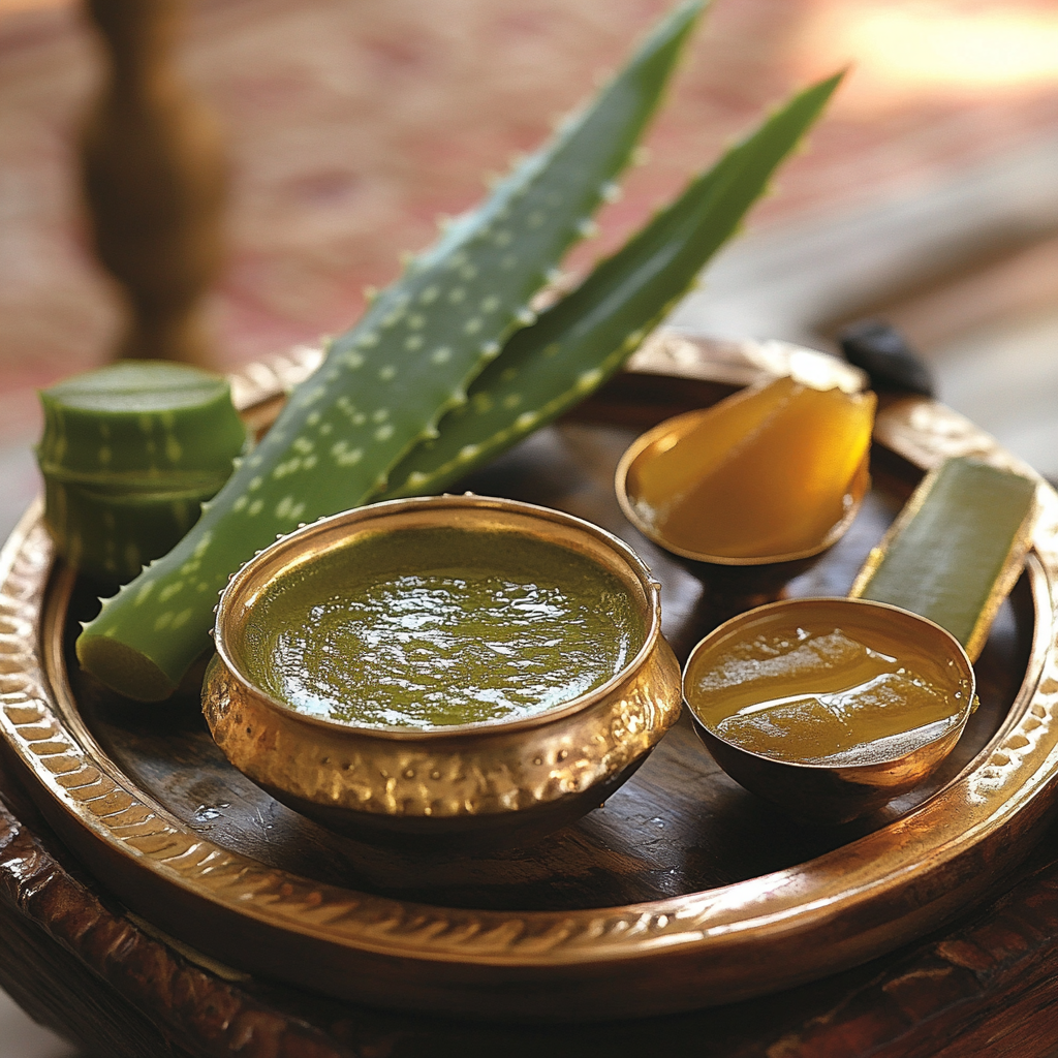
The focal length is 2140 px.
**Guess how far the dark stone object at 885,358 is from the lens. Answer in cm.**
69.0

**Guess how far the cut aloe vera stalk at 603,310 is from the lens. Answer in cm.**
66.5

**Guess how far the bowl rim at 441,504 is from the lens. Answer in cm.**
53.4

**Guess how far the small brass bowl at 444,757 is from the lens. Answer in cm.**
46.9

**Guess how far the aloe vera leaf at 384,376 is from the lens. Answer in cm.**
61.8

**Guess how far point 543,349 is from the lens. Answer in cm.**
65.9

